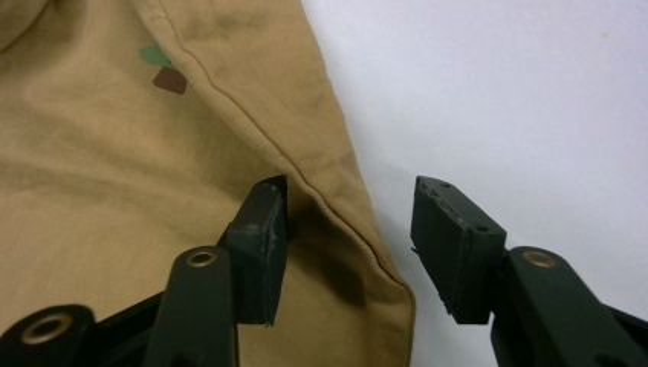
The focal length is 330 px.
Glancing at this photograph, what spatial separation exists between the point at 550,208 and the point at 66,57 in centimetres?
19.0

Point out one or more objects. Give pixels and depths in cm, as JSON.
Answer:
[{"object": "cloth", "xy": [115, 167], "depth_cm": 10.2}]

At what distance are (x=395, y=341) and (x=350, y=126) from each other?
8.0cm

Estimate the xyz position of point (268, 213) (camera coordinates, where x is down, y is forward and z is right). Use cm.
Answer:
(0.7, 7.6, -1.3)

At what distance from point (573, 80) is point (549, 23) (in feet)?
0.11

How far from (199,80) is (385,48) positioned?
85 mm

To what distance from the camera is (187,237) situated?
0.10 m

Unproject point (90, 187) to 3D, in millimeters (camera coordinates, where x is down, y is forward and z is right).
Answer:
(1, 99, -70)

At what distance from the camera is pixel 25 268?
0.09 m

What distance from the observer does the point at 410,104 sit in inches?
5.54

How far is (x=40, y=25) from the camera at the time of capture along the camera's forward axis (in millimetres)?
121

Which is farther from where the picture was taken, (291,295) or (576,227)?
(576,227)

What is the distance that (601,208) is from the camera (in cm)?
13.3

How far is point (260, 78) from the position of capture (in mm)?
114

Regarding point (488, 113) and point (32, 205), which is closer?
point (32, 205)

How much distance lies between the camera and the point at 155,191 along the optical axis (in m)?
0.10

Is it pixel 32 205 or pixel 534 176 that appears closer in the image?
pixel 32 205

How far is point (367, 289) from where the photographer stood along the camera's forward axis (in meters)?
0.09
